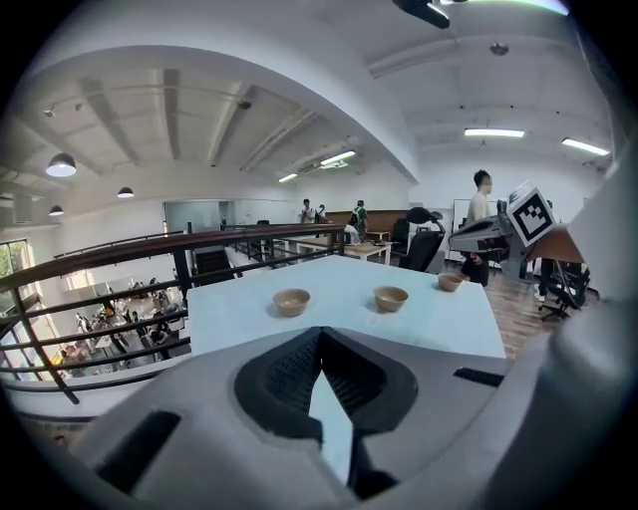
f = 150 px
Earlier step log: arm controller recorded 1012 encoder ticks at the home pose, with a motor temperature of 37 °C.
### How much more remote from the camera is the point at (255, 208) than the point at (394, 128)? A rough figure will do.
approx. 3.8m

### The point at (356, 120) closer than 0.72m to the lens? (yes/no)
no

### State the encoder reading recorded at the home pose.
The encoder reading at the home pose was 1012 ticks.

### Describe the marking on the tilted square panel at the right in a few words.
Black-and-white blocky fiducial-style pattern

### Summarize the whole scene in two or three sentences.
A gripper with dark jaws faces a pale table holding three brownish bowls, on an upper level beside a railing. Several people, tables and some robotic equipment are in the background under a white ceiling with lights. A lower floor is visible past the railing on the left.

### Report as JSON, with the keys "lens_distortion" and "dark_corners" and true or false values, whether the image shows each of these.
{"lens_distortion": true, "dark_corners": true}

